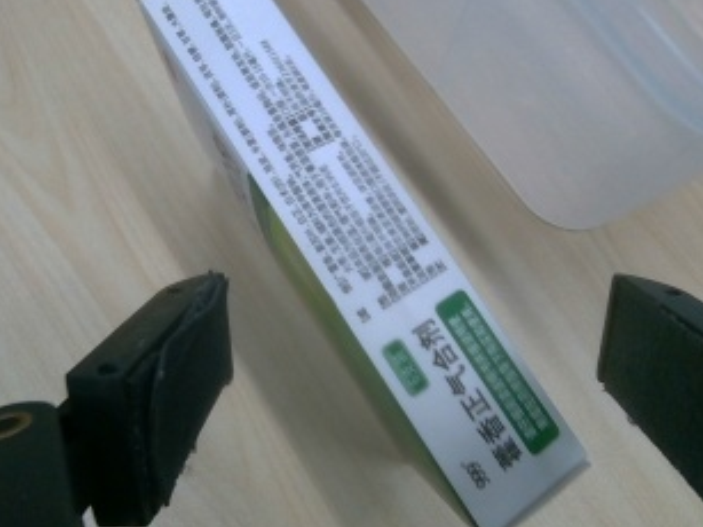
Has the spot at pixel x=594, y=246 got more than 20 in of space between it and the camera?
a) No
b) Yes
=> a)
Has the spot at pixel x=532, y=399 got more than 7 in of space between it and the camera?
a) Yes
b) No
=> b)
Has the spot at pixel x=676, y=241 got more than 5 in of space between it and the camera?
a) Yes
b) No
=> a)
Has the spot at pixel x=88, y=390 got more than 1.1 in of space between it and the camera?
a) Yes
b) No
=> a)
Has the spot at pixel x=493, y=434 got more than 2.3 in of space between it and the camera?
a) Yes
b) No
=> a)
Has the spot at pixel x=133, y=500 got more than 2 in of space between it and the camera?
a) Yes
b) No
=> a)
